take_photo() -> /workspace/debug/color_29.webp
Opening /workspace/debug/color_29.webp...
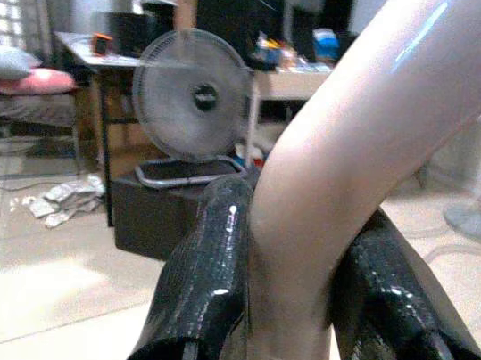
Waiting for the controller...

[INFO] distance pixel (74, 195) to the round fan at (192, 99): 703 millimeters
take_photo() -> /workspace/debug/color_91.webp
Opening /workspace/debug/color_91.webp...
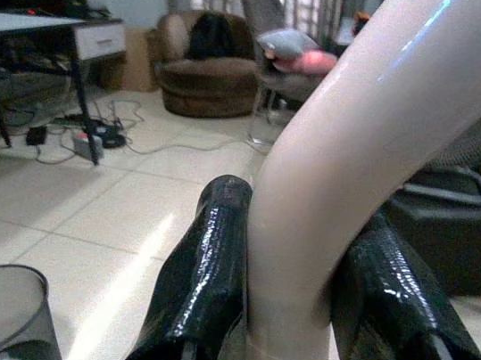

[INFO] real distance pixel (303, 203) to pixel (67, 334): 1068 millimeters
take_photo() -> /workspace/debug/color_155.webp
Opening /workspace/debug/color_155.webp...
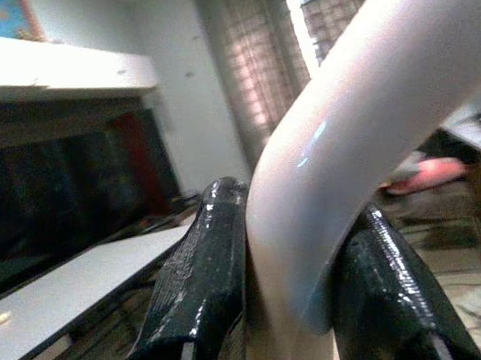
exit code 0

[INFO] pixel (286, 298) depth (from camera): 69 millimeters
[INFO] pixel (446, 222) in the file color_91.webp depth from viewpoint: 935 millimeters
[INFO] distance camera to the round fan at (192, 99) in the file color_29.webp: 1159 millimeters
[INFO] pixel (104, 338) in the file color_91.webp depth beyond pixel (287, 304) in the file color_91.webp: 866 millimeters
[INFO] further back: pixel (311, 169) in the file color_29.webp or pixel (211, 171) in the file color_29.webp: pixel (211, 171) in the file color_29.webp
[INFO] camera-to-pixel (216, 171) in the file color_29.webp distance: 1302 millimeters
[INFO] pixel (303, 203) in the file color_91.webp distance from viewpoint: 64 millimeters
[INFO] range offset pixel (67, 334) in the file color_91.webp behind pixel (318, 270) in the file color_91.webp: 884 millimeters
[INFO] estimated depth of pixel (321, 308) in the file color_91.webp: 75 millimeters
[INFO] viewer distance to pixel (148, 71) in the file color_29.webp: 1073 millimeters
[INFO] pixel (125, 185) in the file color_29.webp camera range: 1215 millimeters
